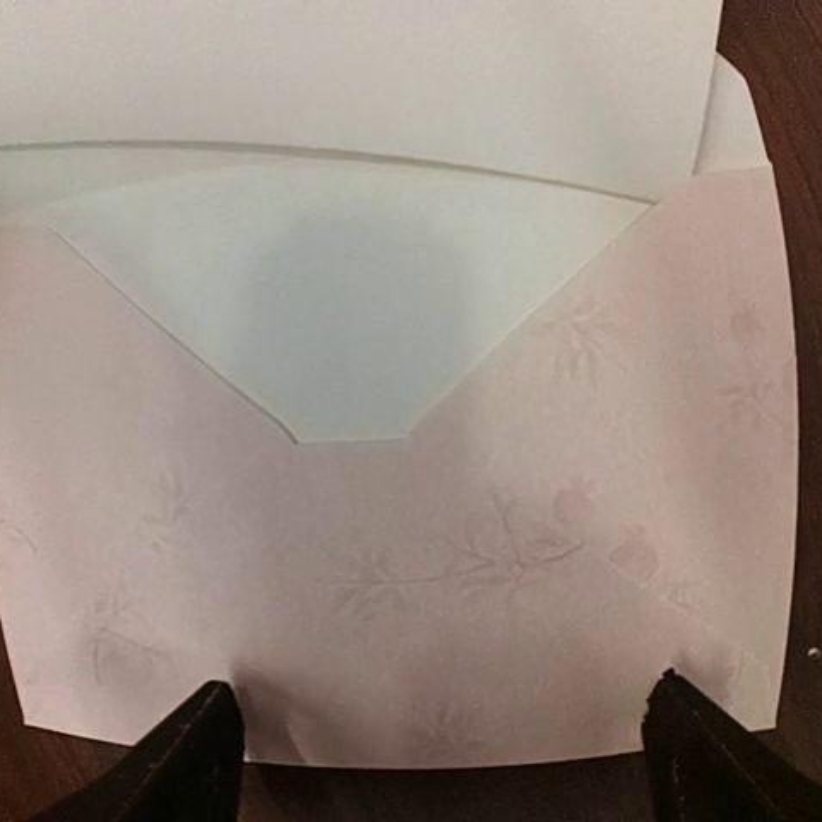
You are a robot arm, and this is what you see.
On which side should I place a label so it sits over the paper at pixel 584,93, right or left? right
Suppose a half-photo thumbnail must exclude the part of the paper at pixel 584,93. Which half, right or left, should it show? left
